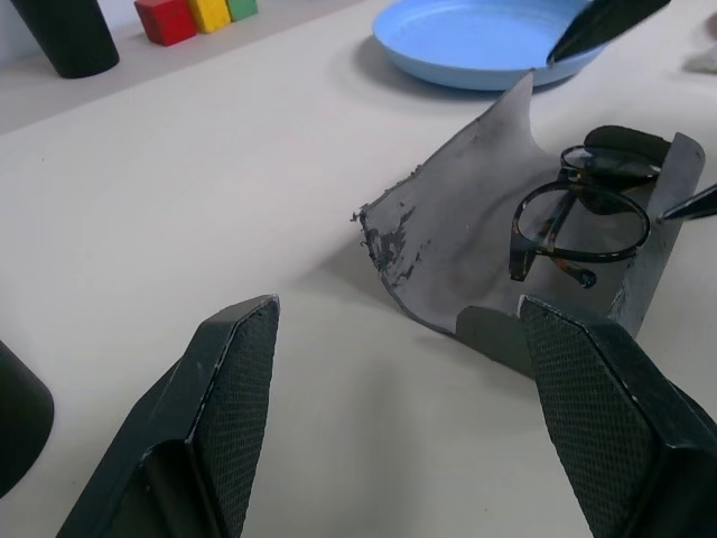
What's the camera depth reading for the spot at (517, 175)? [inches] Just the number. 9
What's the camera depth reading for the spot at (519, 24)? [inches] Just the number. 15
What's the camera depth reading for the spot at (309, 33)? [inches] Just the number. 18
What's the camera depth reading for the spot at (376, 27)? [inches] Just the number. 15
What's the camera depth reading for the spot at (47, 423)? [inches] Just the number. 7
